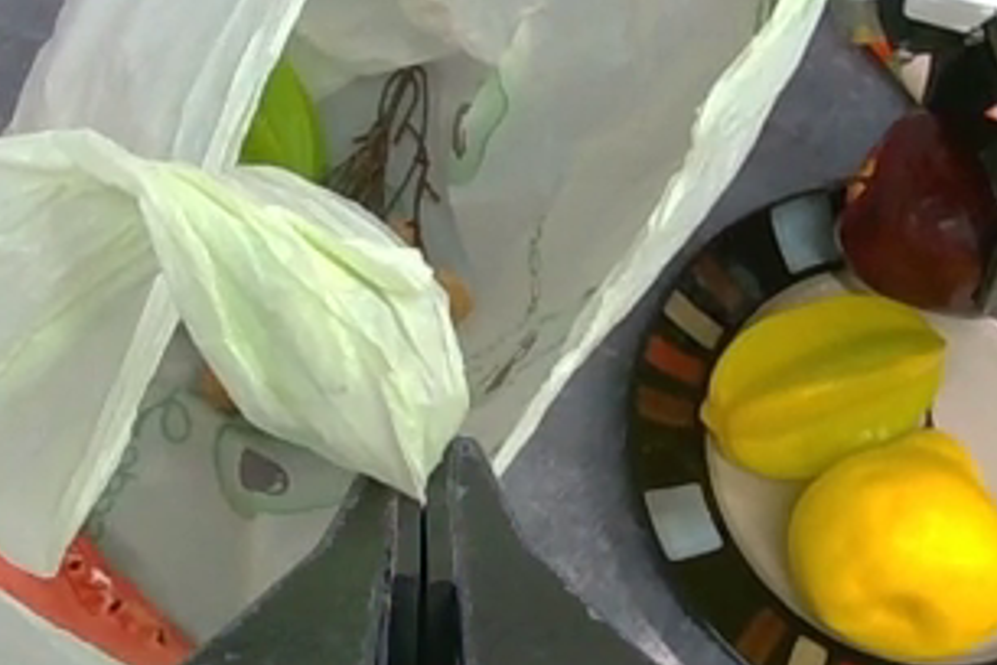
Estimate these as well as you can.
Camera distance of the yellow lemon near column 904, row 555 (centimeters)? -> Approx. 41.7 cm.
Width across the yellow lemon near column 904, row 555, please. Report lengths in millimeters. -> Approx. 71 mm.
